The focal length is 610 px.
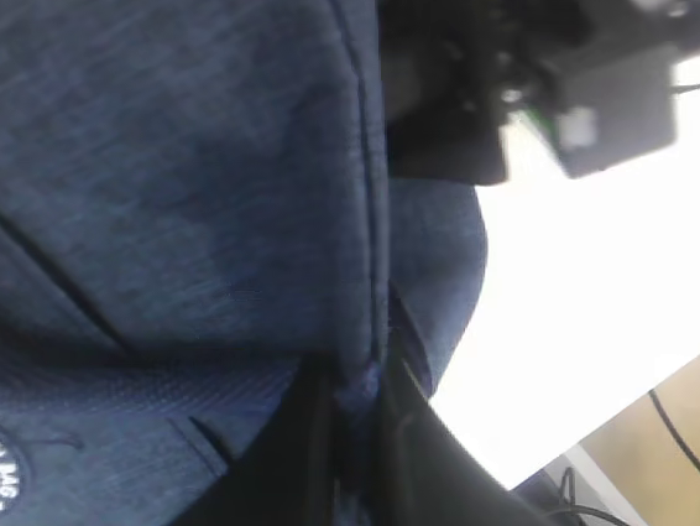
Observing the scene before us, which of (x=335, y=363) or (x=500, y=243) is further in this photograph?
(x=500, y=243)

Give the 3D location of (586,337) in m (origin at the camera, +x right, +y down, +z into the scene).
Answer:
(0.141, 0.044, 0.369)

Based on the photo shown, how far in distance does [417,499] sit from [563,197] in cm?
31.5

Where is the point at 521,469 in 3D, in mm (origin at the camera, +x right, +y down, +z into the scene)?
(99, 120, 362)

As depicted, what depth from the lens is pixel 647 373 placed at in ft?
1.259

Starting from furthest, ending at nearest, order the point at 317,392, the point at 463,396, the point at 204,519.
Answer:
the point at 463,396 → the point at 317,392 → the point at 204,519

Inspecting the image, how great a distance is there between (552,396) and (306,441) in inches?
12.19

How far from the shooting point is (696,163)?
0.383m

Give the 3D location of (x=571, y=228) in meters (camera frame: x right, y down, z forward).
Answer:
(0.131, -0.021, 0.361)

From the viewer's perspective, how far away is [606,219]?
36.7 centimetres

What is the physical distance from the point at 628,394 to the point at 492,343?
100 millimetres

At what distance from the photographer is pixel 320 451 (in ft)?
0.285

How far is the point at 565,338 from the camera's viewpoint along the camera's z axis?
36.5 centimetres

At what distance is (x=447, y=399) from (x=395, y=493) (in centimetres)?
27.7

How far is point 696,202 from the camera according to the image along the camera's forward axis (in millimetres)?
386

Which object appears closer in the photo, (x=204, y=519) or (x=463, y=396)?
(x=204, y=519)

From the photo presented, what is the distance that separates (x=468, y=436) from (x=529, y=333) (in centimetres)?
6.9

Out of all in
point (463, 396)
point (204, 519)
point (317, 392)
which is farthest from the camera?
point (463, 396)

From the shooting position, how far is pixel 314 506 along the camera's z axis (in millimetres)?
71

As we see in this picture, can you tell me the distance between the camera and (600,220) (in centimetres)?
36.6

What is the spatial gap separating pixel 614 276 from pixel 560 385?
73 millimetres

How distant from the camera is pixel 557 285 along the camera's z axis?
361 mm
